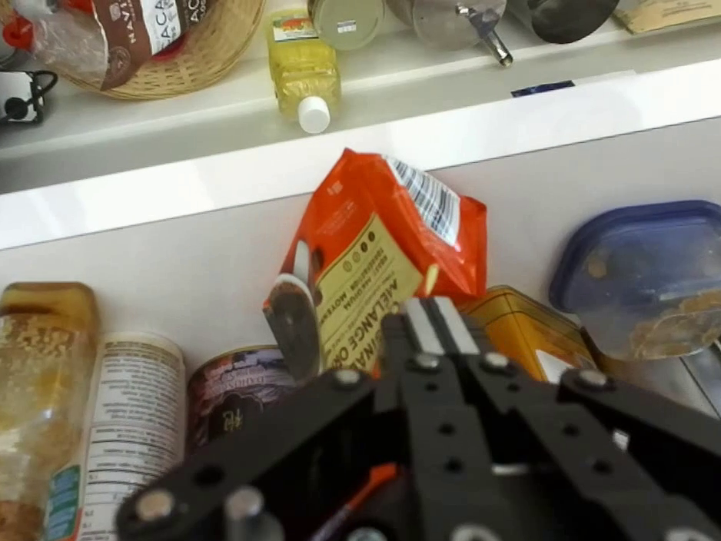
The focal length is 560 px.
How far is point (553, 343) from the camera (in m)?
0.289
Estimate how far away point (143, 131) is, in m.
0.636
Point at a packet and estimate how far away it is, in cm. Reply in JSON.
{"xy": [345, 263], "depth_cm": 20.9}
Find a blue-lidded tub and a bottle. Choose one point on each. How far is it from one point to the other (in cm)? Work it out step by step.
Blue-lidded tub: pixel (649, 281), depth ≈ 25.2 cm
Bottle: pixel (28, 398), depth ≈ 22.7 cm
Gap across the image ≈ 26.9 cm
Depth gap = 25.2 - 22.7 = 2.5 cm
Straight-line distance = sqrt(gap across the image^2 + depth gap^2) = sqrt(26.9^2 + 2.5^2) = 27.0 cm
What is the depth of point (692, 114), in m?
0.235
